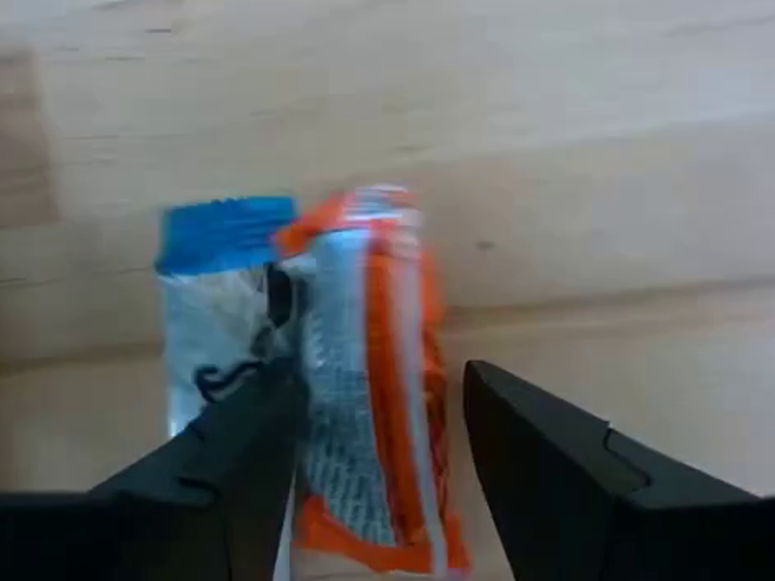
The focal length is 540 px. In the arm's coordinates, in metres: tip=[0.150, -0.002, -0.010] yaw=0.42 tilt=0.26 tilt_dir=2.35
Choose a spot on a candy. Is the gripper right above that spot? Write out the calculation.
Candy: at (362, 376)
Going straight down, the gripper lands at: (383, 382)
Gap right in the picture ≈ -0.003 m
Gap up in the picture ≈ 0.007 m
Picture right, in the arm's axes = (cos(yaw), sin(yaw)) = (cos(0.42), sin(0.42)) = (0.913, 0.408)
Picture up, in the arm's axes = (-sin(yaw), cos(yaw)) = (-0.408, 0.913)
Move = gap right × picture right + gap up × picture up = -0.003 × (0.913, 0.408) + 0.007 × (-0.408, 0.913) = (-0.006, 0.005) m
Target = tip + move = (0.150, -0.002) + (-0.006, 0.005) = (0.144, 0.003) m
Distance to move = √((-0.006)² + 0.005²) = 0.008 m
Lined up (within 0.02 m)? 0.008 < 0.02, so yes
